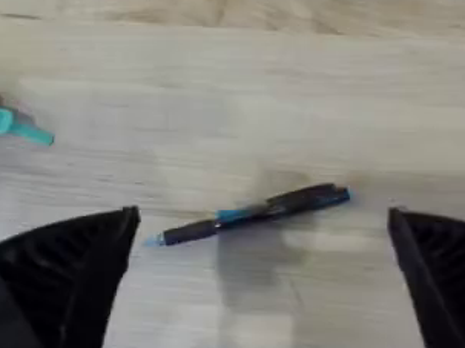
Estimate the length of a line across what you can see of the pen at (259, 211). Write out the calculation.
Real size: about 14.2 cm
Endpoints: (147, 240), (346, 190)
Size in the image = sqrt((346 - 147)^2 + (240 - 190)^2) = 205 px
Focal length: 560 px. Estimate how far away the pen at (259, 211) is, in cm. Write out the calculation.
Distance = focal length * real size / size in the image = 560 * 14.2 / 205 = 38.8 cm
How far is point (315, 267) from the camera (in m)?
0.38
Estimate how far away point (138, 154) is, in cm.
39.7
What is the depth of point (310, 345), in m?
0.38
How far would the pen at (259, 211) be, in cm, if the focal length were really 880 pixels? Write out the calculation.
Distance = focal length * real size / size in the image = 880 * 14.2 / 205 = 61.0 cm
